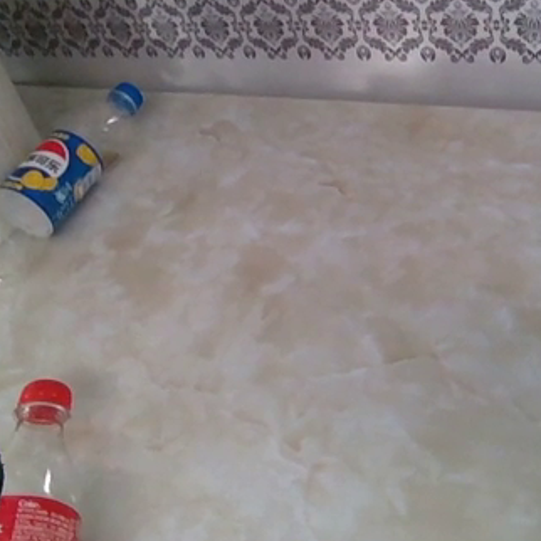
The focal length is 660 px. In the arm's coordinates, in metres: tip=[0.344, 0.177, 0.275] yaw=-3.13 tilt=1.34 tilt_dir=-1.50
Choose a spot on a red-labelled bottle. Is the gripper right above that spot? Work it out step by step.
Red-labelled bottle: at (27, 509)
Going straight down, the gripper lands: below the picture
Error right in the picture: about -0.193 m
Error up in the picture: about 0.100 m
Picture right, in the arm's axes = (cos(yaw), sin(yaw)) = (cos(-3.13), sin(-3.13)) = (-1.000, -0.012)
Picture up, in the arm's axes = (-sin(yaw), cos(yaw)) = (0.012, -1.000)
Move = error right * picture right + error up * picture up = -0.193 * (-1.000, -0.012) + 0.100 * (0.012, -1.000) = (0.194, -0.098) m
Target = tip + move = (0.344, 0.177) + (0.194, -0.098) = (0.538, 0.079) m
Distance to move = sqrt(0.194^2 + (-0.098)^2) = 0.217 m
Lined up (within 0.02 m)? 0.217 >= 0.02, so no
